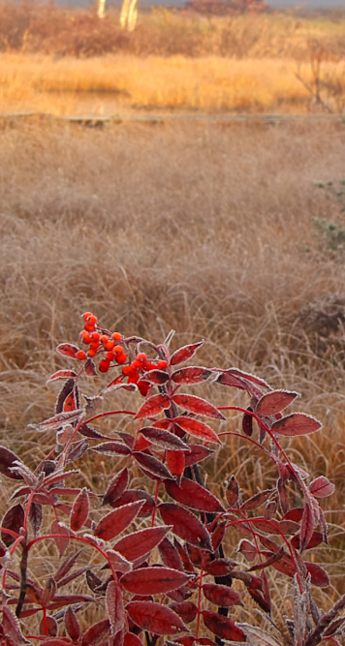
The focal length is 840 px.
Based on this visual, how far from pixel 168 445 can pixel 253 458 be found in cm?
155

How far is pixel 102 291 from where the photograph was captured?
3.44 metres

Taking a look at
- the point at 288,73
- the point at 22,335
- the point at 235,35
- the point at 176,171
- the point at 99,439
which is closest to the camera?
the point at 99,439

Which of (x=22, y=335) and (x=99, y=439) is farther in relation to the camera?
(x=22, y=335)

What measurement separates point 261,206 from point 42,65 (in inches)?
331

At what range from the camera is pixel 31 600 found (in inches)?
37.3

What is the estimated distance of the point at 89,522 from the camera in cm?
178

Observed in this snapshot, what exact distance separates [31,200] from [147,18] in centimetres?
2379

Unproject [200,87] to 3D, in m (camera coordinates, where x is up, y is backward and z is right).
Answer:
(3.00, -10.49, 0.34)

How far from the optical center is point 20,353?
3113mm

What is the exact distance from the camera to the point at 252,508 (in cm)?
90

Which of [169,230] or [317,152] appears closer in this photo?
[169,230]

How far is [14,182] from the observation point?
5.28 meters

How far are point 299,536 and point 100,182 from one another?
15.4ft

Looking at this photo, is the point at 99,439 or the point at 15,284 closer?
the point at 99,439

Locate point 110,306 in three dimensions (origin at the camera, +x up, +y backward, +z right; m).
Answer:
(0.07, -3.31, -0.24)

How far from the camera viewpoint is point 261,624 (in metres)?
1.60

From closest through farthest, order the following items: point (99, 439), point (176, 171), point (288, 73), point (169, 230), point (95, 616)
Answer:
point (99, 439)
point (95, 616)
point (169, 230)
point (176, 171)
point (288, 73)

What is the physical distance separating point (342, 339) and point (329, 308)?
216 mm

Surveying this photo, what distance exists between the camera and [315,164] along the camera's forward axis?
19.5ft

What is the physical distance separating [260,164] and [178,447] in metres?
5.32

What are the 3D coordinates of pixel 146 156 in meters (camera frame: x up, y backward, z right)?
(1.23, -6.15, -0.19)

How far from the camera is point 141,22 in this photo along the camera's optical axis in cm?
2505
